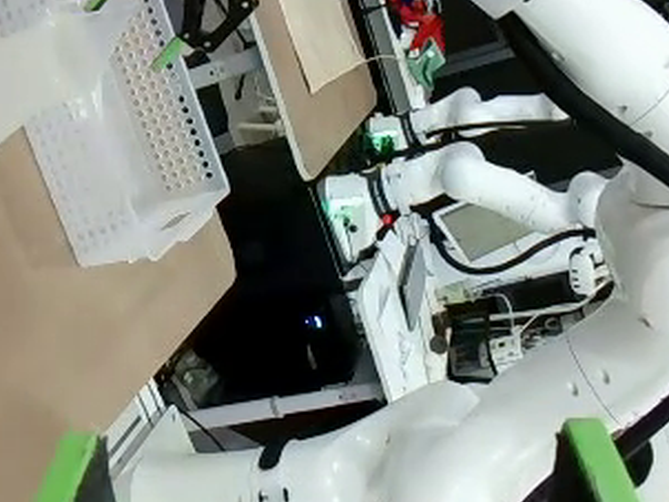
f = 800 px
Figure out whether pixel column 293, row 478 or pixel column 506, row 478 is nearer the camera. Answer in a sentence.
Of pixel column 506, row 478 and pixel column 293, row 478, the one in front from the camera's view is pixel column 506, row 478.
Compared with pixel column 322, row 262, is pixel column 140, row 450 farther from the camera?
No
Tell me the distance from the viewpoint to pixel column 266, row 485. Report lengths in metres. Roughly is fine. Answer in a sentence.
The distance from the camera to pixel column 266, row 485 comes out to 0.82 metres.
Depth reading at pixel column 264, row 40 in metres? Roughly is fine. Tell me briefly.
Pixel column 264, row 40 sits 1.76 metres from the camera.
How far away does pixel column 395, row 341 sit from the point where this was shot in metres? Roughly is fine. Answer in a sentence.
Relative to the camera, pixel column 395, row 341 sits at a depth of 2.10 metres.
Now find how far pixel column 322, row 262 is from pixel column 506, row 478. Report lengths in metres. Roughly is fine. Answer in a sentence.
Measured in 3D, the distance from pixel column 506, row 478 to pixel column 322, row 262 is 1.31 metres.
